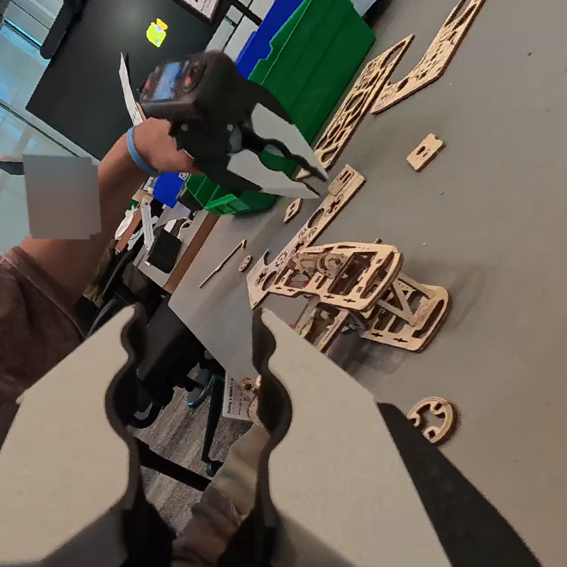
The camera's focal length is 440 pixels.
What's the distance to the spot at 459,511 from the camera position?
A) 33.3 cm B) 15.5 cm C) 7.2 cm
C)
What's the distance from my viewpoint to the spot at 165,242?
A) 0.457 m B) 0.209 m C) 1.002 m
C)
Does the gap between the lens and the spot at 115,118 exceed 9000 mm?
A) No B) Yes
A)
